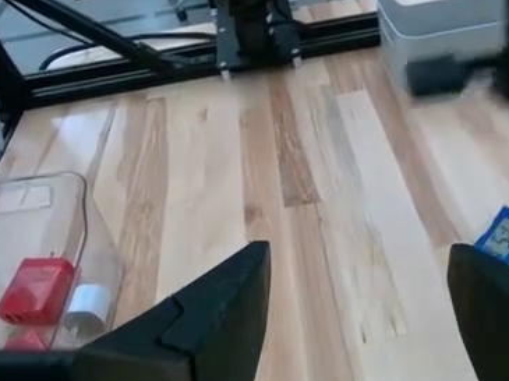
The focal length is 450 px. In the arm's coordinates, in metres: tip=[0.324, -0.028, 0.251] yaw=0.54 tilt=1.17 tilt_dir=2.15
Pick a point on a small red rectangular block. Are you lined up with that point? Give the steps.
Small red rectangular block: pixel (34, 297)
Where the gripper would land if lowered vertically: below the image
Error right in the image: about -0.287 m
Error up in the image: about 0.150 m
Image right, in the arm's axes = (cos(yaw), sin(yaw)) = (cos(0.54), sin(0.54)) = (0.858, 0.514)
Image up, in the arm's axes = (-sin(yaw), cos(yaw)) = (-0.514, 0.858)
Move = error right * image right + error up * image up = -0.287 * (0.858, 0.514) + 0.150 * (-0.514, 0.858) = (-0.323, -0.019) m
Target = tip + move = (0.324, -0.028) + (-0.323, -0.019) = (0.001, -0.047) m
Distance to move = sqrt((-0.323)^2 + (-0.019)^2) = 0.324 m
Lined up (within 0.02 m)? 0.324 >= 0.02, so no
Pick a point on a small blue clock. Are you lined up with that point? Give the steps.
Small blue clock: pixel (505, 239)
Where the gripper would land if lowered vertically: below the image
Error right in the image: about 0.135 m
Error up in the image: about 0.196 m
Image right, in the arm's axes = (cos(yaw), sin(yaw)) = (cos(0.54), sin(0.54)) = (0.858, 0.514)
Image up, in the arm's axes = (-sin(yaw), cos(yaw)) = (-0.514, 0.858)
Move = error right * image right + error up * image up = 0.135 * (0.858, 0.514) + 0.196 * (-0.514, 0.858) = (0.015, 0.238) m
Target = tip + move = (0.324, -0.028) + (0.015, 0.238) = (0.339, 0.210) m
Distance to move = sqrt(0.015^2 + 0.238^2) = 0.238 m
Lined up (within 0.02 m)? 0.238 >= 0.02, so no
